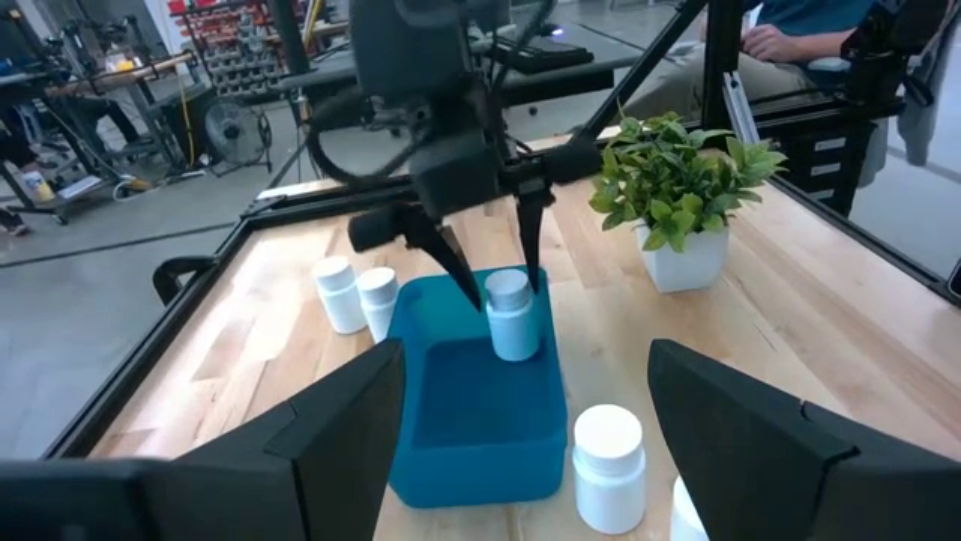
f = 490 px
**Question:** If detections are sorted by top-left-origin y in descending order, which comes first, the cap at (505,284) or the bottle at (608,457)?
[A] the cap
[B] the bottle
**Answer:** B

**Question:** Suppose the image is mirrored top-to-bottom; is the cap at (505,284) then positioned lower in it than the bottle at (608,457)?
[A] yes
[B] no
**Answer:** A

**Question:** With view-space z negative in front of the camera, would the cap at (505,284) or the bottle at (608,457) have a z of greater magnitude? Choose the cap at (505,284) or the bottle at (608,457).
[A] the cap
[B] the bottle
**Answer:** A

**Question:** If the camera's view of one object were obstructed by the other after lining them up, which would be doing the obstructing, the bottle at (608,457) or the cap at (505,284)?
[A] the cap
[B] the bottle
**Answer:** B

